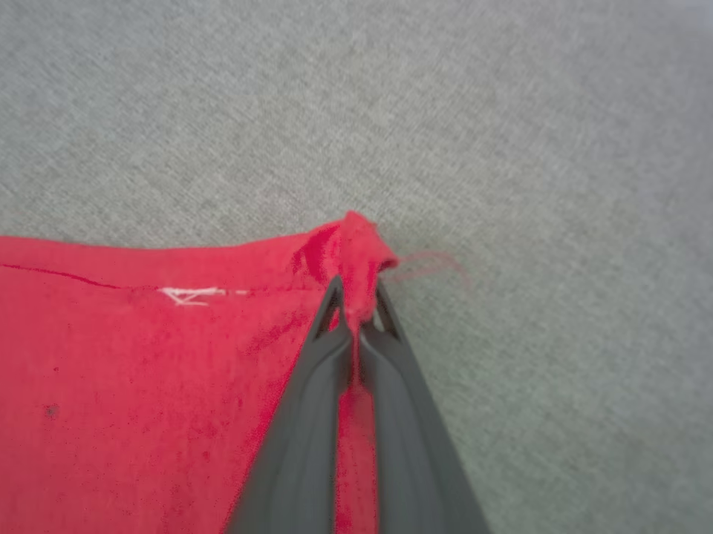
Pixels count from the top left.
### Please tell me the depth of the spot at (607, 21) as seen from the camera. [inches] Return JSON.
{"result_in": 6.0}

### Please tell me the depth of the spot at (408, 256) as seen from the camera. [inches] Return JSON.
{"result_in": 4.8}

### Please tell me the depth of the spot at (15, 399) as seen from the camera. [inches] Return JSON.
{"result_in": 4.1}

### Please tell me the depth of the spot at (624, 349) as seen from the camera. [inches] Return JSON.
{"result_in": 4.7}

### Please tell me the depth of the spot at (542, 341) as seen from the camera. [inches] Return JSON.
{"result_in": 4.7}

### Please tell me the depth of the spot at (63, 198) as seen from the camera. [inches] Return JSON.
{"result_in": 4.7}

